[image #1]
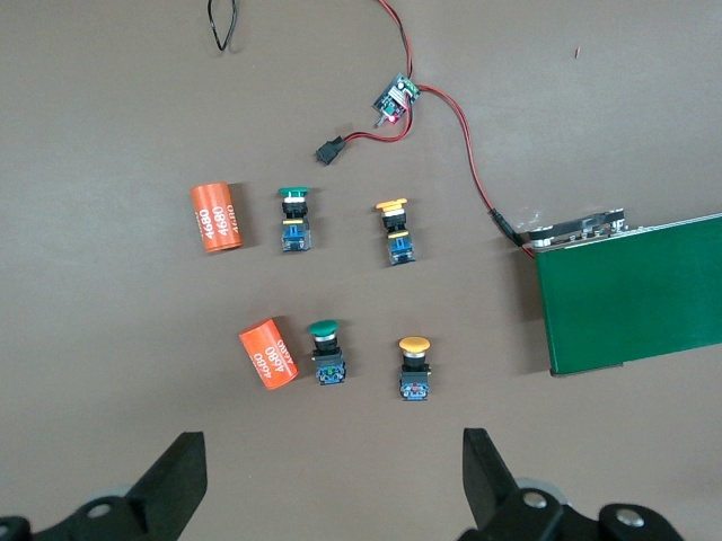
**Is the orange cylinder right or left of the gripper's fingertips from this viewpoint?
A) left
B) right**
A)

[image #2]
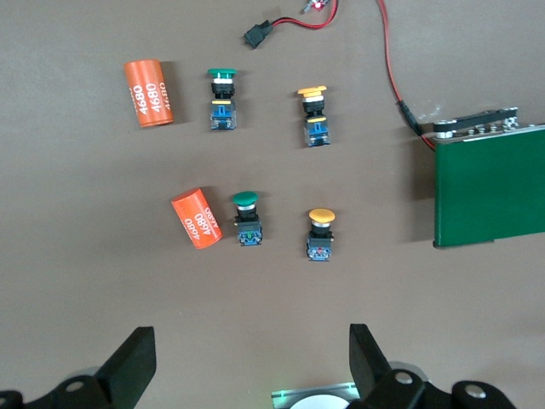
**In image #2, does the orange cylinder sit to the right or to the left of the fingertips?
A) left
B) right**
A)

